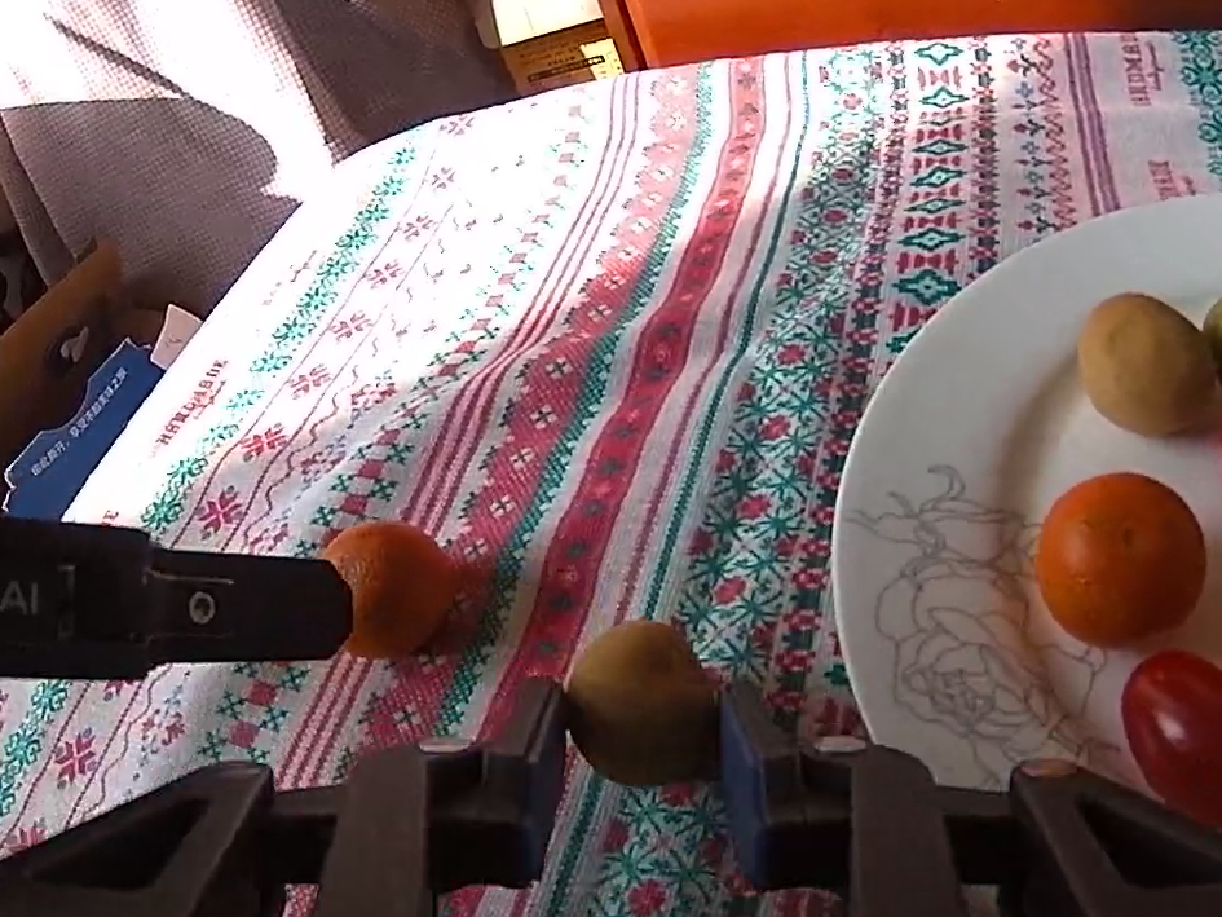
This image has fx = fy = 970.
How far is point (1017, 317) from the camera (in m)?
0.205
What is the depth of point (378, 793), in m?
0.084
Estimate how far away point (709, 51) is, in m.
0.358
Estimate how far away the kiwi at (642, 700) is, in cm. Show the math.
Physical span ≈ 2.4 cm
Opposite edges: (642, 620), (642, 785)
Span in the image = 785 - 620 = 165 px
Distance = focal length · physical span / span in the image = 970 · 2.4 / 165 = 14.1 cm
